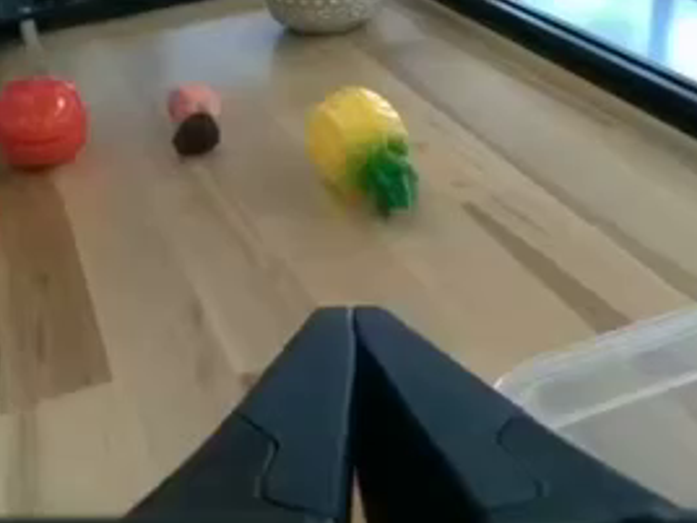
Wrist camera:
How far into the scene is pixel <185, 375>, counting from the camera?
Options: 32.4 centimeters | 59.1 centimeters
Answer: 32.4 centimeters
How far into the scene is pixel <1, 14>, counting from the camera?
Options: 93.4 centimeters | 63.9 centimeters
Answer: 63.9 centimeters
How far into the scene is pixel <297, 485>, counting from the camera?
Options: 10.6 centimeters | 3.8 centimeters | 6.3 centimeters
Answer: 6.3 centimeters
